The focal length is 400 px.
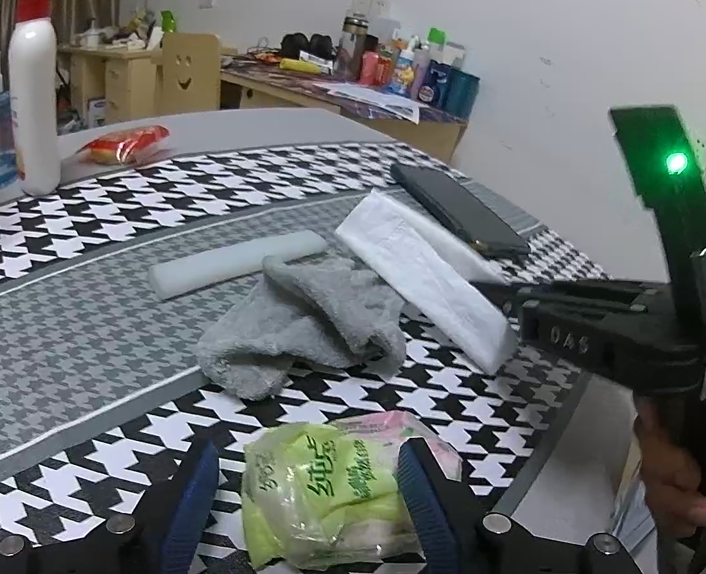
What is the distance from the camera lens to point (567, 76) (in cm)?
87.3

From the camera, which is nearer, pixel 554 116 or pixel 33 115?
pixel 33 115

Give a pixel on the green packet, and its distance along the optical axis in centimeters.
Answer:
[324,494], 10.2 centimeters

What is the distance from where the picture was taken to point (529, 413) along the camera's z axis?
18.9cm

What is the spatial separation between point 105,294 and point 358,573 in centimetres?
17.5

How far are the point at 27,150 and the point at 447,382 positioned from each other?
0.328 meters

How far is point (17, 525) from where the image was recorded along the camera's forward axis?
0.254 feet

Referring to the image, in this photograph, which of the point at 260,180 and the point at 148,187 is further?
the point at 260,180

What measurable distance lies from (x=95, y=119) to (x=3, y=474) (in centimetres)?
256.1

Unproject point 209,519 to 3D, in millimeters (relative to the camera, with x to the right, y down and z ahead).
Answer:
(-46, 76, 107)

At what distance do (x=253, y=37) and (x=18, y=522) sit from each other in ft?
6.504

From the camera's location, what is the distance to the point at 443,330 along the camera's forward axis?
21.7cm

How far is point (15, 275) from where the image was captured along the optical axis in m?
0.167

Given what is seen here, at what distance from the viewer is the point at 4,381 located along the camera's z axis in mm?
117

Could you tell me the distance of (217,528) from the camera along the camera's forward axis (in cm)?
10.6

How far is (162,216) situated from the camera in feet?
0.809

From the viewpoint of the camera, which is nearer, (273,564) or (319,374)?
(273,564)

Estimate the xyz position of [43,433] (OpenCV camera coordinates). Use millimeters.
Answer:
(-117, 52, 108)
